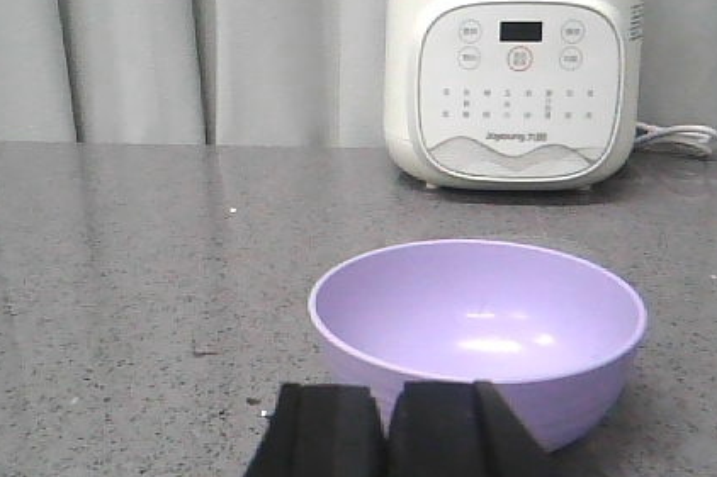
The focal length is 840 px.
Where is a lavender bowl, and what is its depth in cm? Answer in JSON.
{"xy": [534, 319], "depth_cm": 38.4}
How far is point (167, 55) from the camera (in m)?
0.817
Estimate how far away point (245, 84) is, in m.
0.821
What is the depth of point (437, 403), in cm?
10.8
